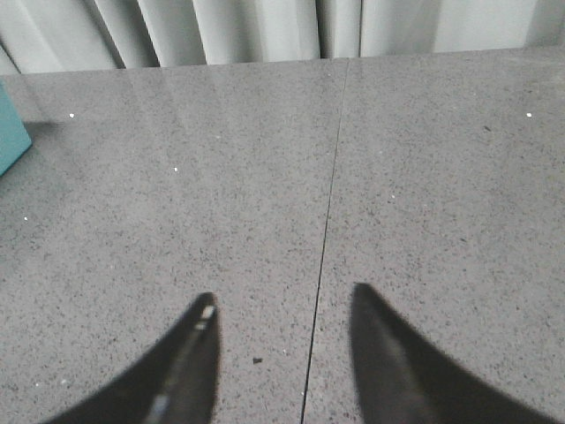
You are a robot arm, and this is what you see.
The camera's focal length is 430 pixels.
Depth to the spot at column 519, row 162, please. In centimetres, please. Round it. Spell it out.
forty-five centimetres

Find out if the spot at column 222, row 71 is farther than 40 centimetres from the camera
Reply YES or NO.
YES

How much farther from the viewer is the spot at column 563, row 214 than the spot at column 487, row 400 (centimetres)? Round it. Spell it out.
thirty-three centimetres

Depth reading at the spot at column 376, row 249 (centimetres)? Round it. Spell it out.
forty centimetres

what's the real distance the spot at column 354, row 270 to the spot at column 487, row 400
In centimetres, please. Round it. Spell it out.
thirty-two centimetres

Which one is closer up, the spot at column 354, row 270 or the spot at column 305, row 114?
the spot at column 354, row 270

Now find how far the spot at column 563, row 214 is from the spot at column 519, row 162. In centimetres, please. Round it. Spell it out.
eight centimetres

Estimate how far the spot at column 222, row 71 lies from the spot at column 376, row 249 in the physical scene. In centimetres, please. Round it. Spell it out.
forty-two centimetres

